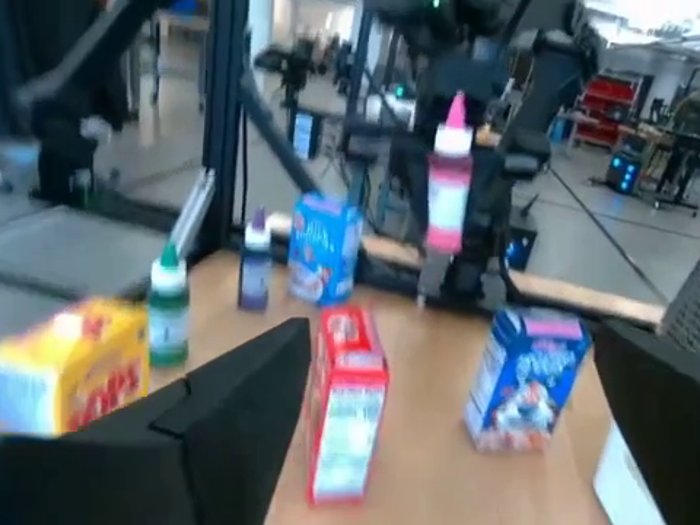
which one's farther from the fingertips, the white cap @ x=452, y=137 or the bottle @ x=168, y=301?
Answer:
The bottle.
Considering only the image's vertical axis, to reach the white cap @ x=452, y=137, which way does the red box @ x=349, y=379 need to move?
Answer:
Up.
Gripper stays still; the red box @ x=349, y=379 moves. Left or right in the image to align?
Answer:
Right.
